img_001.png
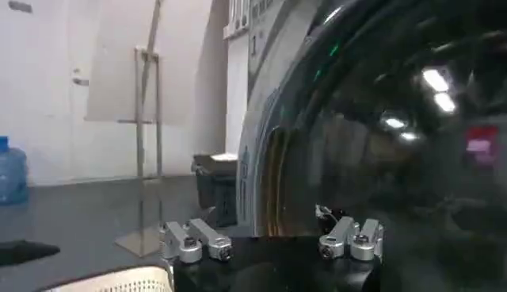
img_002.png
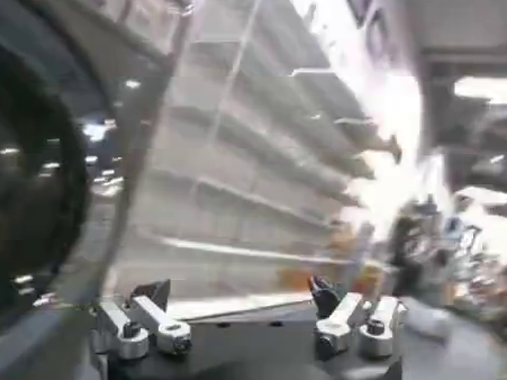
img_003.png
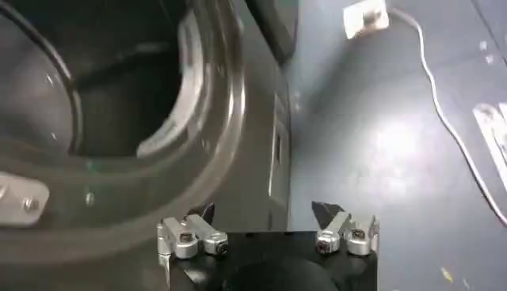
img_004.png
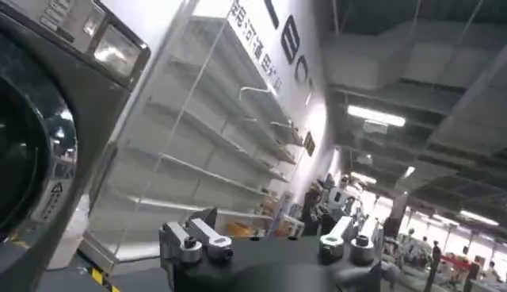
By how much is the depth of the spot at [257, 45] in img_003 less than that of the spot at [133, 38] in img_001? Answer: 428 millimeters
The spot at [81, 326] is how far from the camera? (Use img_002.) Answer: Approx. 663 millimeters
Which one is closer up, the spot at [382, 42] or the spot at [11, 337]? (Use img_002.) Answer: The spot at [11, 337]
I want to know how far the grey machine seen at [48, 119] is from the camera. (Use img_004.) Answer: Approx. 553 millimeters
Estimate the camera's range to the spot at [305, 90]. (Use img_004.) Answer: Approx. 4965 millimeters
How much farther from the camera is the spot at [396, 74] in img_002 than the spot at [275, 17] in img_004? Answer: 1886 millimeters
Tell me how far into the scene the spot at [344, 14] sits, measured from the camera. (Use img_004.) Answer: Approx. 4451 millimeters
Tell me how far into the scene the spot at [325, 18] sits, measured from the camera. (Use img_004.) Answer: Approx. 4595 millimeters
